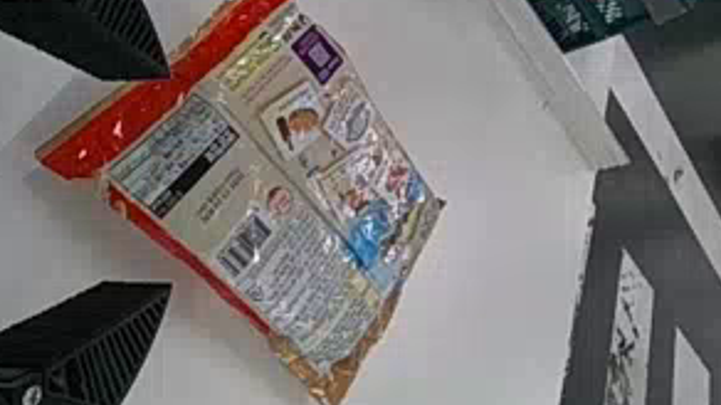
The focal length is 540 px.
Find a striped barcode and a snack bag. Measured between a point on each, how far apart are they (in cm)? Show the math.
Striped barcode: pixel (240, 253), depth ≈ 27.4 cm
Snack bag: pixel (245, 159), depth ≈ 28.4 cm
Offset in the image plane ≈ 4.8 cm
Depth offset = 28.4 - 27.4 = 1.0 cm
Straight-line distance = sqrt(offset in the image plane^2 + depth offset^2) = sqrt(4.8^2 + 1.0^2) = 4.9 cm
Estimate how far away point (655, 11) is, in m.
0.565
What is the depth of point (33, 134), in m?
0.256
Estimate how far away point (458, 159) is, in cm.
50.0
